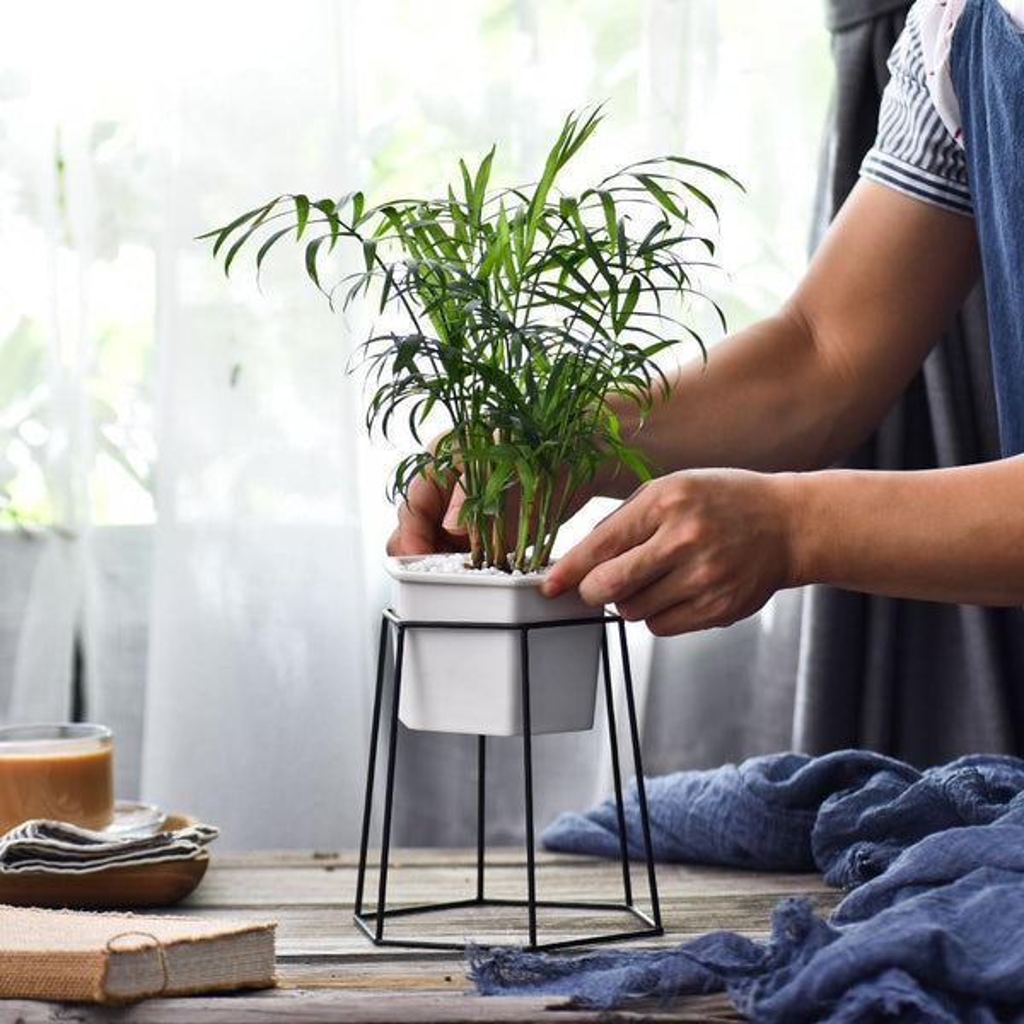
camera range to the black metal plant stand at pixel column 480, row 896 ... 129cm
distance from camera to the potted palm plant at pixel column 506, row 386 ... 111cm
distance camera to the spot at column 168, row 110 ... 190cm
